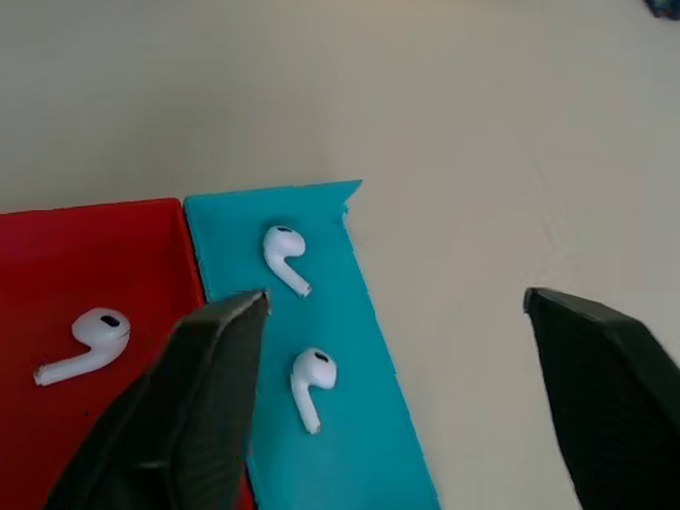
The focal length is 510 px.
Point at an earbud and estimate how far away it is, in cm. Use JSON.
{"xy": [103, 328], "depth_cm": 18.1}
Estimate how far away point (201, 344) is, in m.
0.072
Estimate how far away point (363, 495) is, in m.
0.202
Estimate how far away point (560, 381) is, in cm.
8.6
